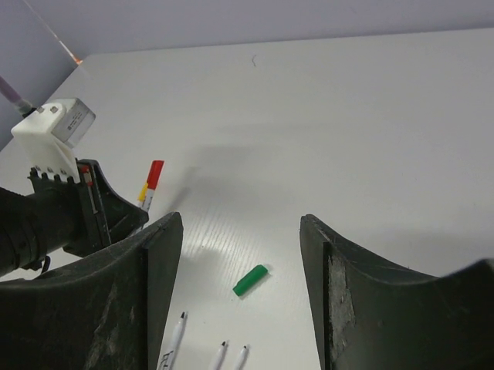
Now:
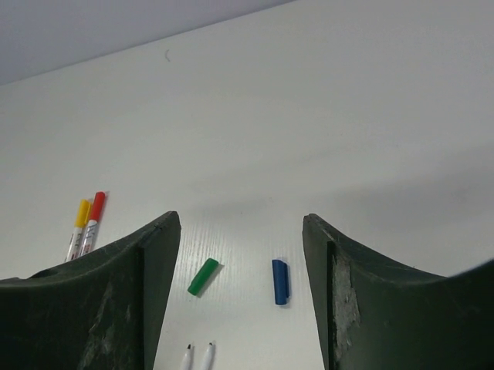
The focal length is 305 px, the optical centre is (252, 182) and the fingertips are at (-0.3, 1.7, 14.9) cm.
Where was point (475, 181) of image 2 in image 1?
out of view
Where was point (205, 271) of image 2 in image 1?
[254, 275]
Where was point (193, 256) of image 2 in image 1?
[243, 258]
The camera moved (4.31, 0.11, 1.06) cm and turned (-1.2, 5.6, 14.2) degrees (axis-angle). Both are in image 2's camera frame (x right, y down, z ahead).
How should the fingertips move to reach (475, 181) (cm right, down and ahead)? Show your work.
In image 1: out of view, so can't triangulate
Estimated depth ≈ 28.6 cm
Right of the camera ≈ 21.2 cm
Down from the camera ≈ -0.1 cm
From the fingertips = (right, down, depth) − fingertips = (21.2, -0.1, 28.6) − (-0.3, 1.7, 14.9) = (21.5, -1.8, 13.7) cm
Is that point where the fingertips would close? no
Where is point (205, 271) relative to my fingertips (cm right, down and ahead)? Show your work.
In image 1: (254, 275)
Lens distortion: small
Corrected for the turn = (254, 275) rotated by (1.2, -5.6, -14.2) degrees = (246, 269)
Shift in x = 246 − 205 = 41 px
Pixels from centre = 246 − 252 = -6 px
Depth = (focal length × move right − pixels from centre × move ahead) ÷ shift = (305 × 4.31 − (-6) × 1.06) ÷ 41 = (1314.55 − (-6.36)) ÷ 41 = 1320.91 ÷ 41 = 32.2 cm
Right of the camera = (x − centre x) × depth ÷ focal length = (205 − 252) × 32.2 ÷ 305 = -5.0 cm
Down from the camera = (y − centre y) × depth ÷ focal length = (271 − 182) × 32.2 ÷ 305 = 9.4 cm
From the fingertips = (right, down, depth) − fingertips = (-5.0, 9.4, 32.2) − (-0.3, 1.7, 14.9) = (-4.7, 7.7, 17.3) cm
Is that point where the fingertips would close? no
